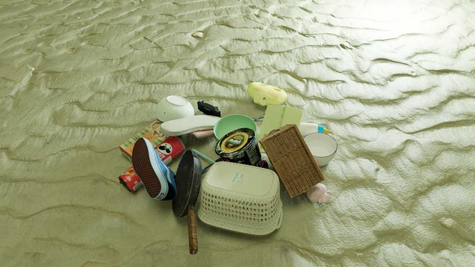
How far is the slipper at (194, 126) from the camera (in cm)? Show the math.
Edge pixels: (160, 129), (220, 118)
Physical size across the view ~ 22.0 cm
Size in the image = sqrt((220 - 160)**2 + (129 - 118)**2) = 61 px
Focal length ~ 340 px
Distance from the camera = focal length * physical size / size in the image = 340 * 22.0 / 61 = 122.6 cm
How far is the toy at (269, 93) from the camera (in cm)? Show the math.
Edge pixels: (246, 89), (285, 100)
Physical size across the view ~ 16.3 cm
Size in the image = sqrt((285 - 246)**2 + (100 - 89)**2) = 41 px
Distance from the camera = focal length * physical size / size in the image = 340 * 16.3 / 41 = 135.2 cm
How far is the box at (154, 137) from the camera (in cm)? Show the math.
Edge pixels: (121, 151), (161, 122)
Physical size across the view ~ 18.0 cm
Size in the image = sqrt((161 - 121)**2 + (151 - 122)**2) = 49 px
Distance from the camera = focal length * physical size / size in the image = 340 * 18.0 / 49 = 124.9 cm
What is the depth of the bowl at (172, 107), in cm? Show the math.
Edge pixels: (154, 113), (192, 105)
Physical size across the view ~ 14.7 cm
Size in the image = sqrt((192 - 154)**2 + (113 - 105)**2) = 39 px
Distance from the camera = focal length * physical size / size in the image = 340 * 14.7 / 39 = 128.2 cm
